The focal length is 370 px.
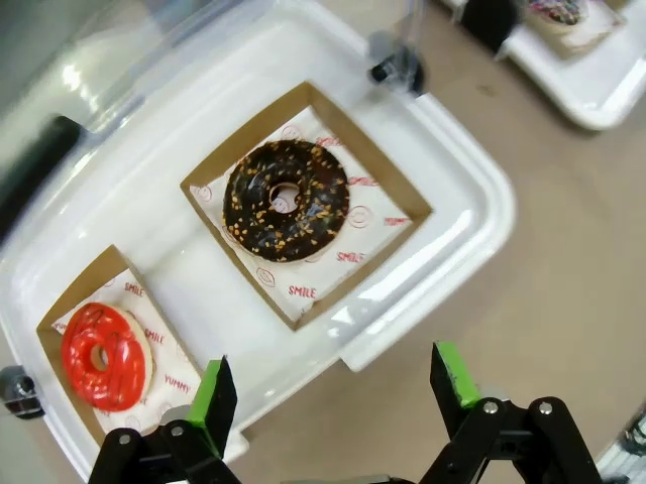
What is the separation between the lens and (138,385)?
247mm

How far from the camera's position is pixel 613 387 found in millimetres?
244

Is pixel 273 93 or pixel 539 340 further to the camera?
pixel 273 93

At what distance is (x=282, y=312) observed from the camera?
24.7cm

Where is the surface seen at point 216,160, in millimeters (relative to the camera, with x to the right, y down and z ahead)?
(-82, -67, 269)

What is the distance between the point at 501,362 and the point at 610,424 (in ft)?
0.50

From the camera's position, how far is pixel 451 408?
4.15 inches

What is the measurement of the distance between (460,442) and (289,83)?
0.30 meters

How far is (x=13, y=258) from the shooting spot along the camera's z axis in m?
0.29

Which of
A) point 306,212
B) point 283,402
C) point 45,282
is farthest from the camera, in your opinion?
point 45,282

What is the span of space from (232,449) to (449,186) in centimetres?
26.1

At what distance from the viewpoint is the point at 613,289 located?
0.26 m

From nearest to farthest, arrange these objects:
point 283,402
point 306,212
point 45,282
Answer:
point 306,212
point 283,402
point 45,282

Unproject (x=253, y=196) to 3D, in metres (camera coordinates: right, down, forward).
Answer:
(-0.048, -0.035, 0.250)

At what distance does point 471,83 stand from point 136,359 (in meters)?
0.36

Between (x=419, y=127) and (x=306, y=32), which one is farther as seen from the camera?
(x=306, y=32)

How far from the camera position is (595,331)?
0.25 meters

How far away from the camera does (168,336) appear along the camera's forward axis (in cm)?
27.2

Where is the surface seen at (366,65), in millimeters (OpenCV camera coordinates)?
(37, -150, 274)

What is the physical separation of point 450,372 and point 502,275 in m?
0.18

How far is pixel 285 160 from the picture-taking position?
251 mm

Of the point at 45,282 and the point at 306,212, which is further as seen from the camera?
the point at 45,282

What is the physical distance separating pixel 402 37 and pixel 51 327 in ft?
1.25
